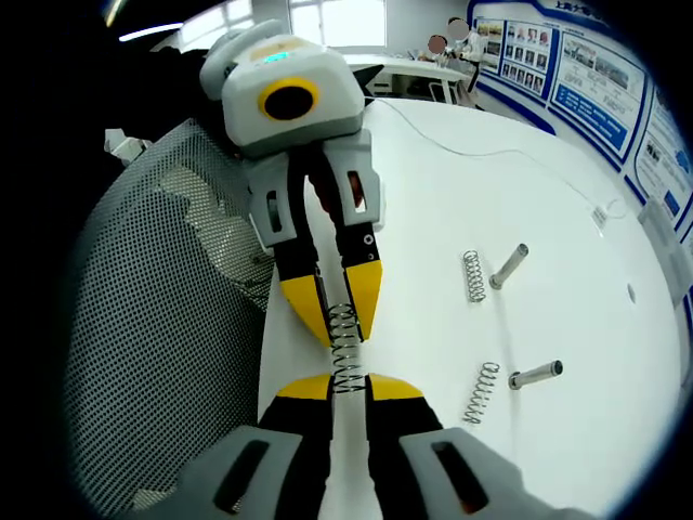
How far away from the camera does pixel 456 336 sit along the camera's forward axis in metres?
0.17

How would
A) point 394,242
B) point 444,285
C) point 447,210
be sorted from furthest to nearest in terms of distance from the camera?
point 447,210 → point 394,242 → point 444,285

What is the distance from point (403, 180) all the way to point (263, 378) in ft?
0.93

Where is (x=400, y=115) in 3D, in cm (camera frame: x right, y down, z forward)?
(11.7, -36.4, 44.8)

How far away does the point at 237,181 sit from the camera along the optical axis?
21.1 centimetres

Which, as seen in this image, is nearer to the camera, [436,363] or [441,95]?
[436,363]

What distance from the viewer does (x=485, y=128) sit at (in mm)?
433

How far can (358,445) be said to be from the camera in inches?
5.14

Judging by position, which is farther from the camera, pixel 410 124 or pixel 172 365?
pixel 410 124

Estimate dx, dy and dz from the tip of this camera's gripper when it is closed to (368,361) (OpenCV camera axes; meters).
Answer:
(0.010, 0.011, 0.042)

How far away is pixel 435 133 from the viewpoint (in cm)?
38.7

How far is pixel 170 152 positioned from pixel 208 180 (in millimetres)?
52

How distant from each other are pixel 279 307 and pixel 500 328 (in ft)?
0.67

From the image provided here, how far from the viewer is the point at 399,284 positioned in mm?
204

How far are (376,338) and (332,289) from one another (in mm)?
58

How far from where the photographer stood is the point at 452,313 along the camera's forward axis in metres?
0.18

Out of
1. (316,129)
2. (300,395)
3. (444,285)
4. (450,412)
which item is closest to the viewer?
(300,395)

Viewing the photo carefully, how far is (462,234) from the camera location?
9.24 inches

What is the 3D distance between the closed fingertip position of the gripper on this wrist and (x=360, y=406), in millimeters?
47

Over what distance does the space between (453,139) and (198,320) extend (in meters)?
0.50

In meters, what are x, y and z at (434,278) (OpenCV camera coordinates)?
(0.079, 0.010, 0.205)

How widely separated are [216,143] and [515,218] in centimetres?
37.5

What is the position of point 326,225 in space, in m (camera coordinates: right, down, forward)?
(-0.027, -0.047, 0.248)

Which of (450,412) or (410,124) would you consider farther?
(410,124)

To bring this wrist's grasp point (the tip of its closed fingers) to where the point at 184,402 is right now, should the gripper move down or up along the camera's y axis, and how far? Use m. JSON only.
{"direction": "down", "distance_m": 0.045}

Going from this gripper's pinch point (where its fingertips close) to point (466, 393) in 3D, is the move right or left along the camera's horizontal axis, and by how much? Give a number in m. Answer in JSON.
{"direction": "right", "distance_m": 0.088}

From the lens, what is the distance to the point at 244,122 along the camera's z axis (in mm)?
88
